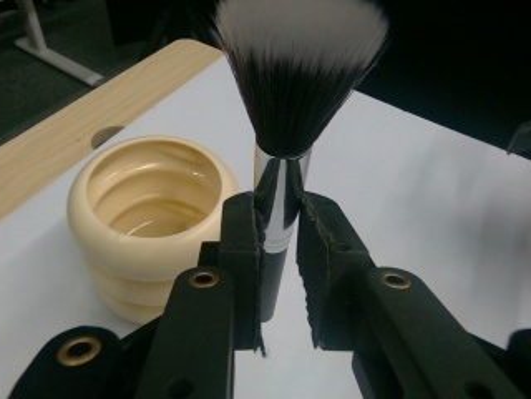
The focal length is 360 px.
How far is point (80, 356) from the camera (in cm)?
5.7
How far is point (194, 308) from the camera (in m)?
0.06
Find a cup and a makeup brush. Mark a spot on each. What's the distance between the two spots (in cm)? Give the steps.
Cup: pixel (151, 188), depth ≈ 27.1 cm
Makeup brush: pixel (301, 45), depth ≈ 7.0 cm
Difference in the image plane ≈ 8.4 cm
Depth difference = 27.1 - 7.0 = 20.1 cm
Distance = √(difference in the image plane² + depth difference²) = √(8.4² + 20.1²) = 21.8 cm
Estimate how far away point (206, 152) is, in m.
0.24
